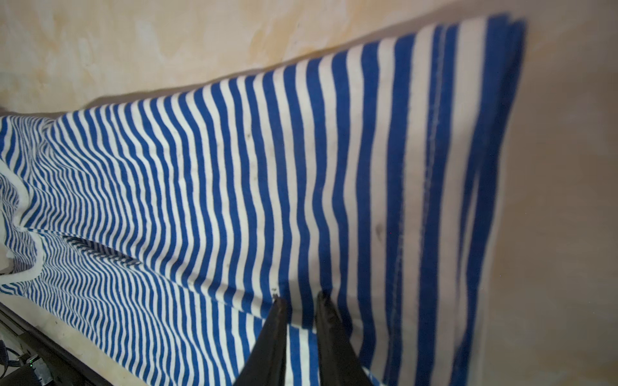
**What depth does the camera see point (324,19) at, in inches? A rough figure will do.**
About 3 in.

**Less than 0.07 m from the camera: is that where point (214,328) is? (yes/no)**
No.

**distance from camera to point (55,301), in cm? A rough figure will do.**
About 25 cm.

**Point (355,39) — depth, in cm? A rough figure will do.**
About 7 cm.

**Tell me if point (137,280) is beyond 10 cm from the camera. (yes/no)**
Yes.

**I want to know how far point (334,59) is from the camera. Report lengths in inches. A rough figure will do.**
About 3 in.

